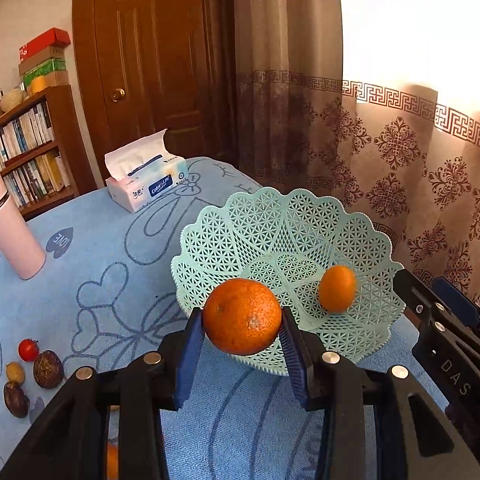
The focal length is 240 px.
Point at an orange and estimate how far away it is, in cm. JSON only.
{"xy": [242, 313], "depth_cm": 10.0}
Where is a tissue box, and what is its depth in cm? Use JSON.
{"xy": [161, 173], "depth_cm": 36.0}
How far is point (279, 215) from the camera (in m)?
0.279
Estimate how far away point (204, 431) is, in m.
0.143
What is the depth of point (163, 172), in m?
0.362
